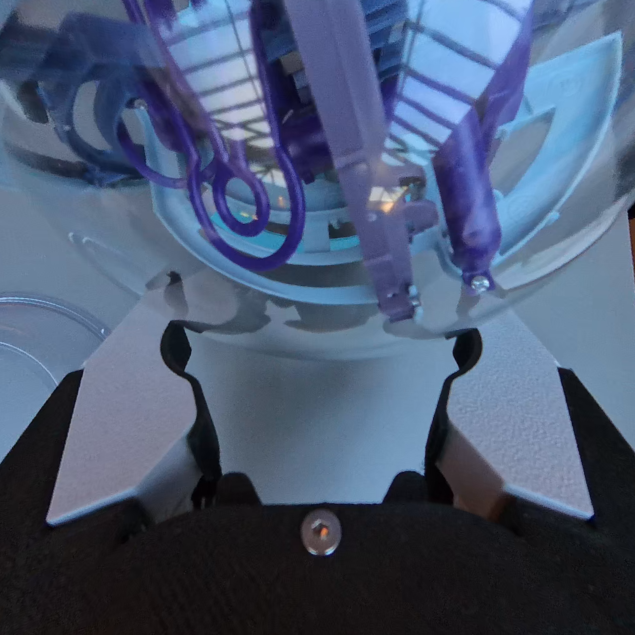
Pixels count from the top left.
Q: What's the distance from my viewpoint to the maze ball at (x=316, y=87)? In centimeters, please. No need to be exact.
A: 5
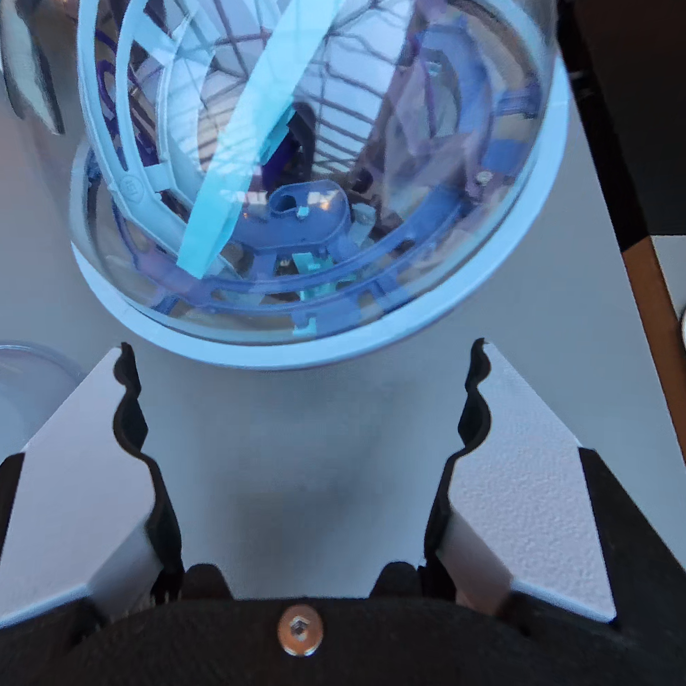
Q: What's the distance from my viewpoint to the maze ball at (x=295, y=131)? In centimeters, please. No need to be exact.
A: 8
